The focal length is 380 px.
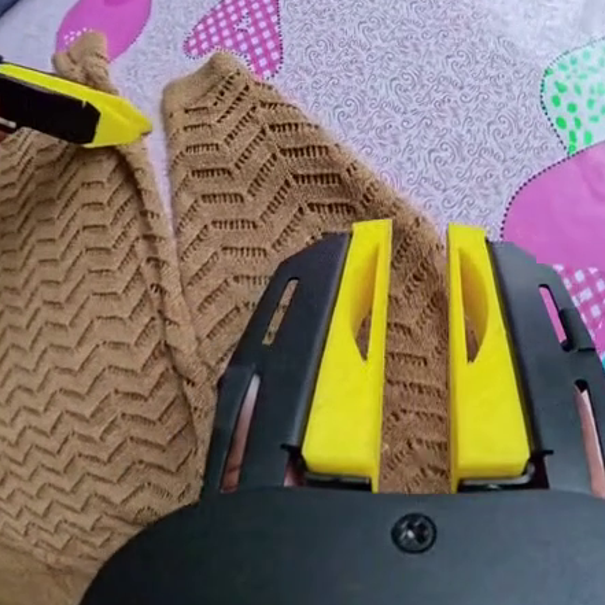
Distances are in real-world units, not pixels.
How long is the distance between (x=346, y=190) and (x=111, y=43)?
0.25 m

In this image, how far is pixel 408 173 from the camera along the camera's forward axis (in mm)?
195

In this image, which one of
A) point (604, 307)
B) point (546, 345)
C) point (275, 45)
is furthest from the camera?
point (275, 45)

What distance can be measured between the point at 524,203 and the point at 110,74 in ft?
1.04

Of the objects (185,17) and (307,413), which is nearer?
(307,413)

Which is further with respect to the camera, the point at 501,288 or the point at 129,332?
the point at 129,332

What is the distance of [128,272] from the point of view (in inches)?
9.48

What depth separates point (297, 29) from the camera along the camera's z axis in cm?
21.5

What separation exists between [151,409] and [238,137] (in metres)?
0.17

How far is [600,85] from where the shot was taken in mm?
157

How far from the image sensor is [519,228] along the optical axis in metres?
0.18

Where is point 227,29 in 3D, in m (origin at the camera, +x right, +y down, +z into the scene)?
(-0.064, -0.185, 0.231)

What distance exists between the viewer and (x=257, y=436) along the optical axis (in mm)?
71

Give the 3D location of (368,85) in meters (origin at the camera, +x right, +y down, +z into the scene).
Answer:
(0.034, -0.126, 0.201)

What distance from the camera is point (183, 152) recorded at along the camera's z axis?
22.4cm

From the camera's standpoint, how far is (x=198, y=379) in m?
0.21

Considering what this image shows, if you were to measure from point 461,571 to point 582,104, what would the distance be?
237mm

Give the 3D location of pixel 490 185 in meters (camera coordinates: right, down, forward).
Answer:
(0.099, -0.061, 0.181)

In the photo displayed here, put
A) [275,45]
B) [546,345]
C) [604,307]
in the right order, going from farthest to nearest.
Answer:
[275,45] > [604,307] > [546,345]

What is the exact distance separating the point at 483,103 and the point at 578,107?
0.06m

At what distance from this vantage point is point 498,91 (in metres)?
0.18

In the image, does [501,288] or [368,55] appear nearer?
[501,288]
